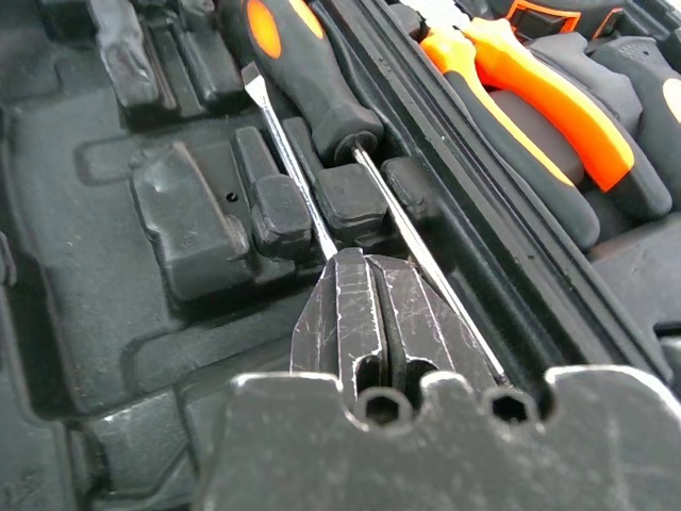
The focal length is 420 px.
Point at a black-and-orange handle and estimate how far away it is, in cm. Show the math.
Location: (292, 45)
Opposite edges: (283, 89), (334, 58)
Apparent span = √((334 - 283)² + (89 - 58)²) = 60 px
Actual span ≈ 2.1 cm
Depth = focal length × actual span / apparent span = 420 × 2.1 / 60 = 14.7 cm
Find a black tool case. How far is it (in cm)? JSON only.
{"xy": [162, 261], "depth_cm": 10.7}
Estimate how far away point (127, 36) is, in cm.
14.3
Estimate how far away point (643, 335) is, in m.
0.11
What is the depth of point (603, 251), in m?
0.13
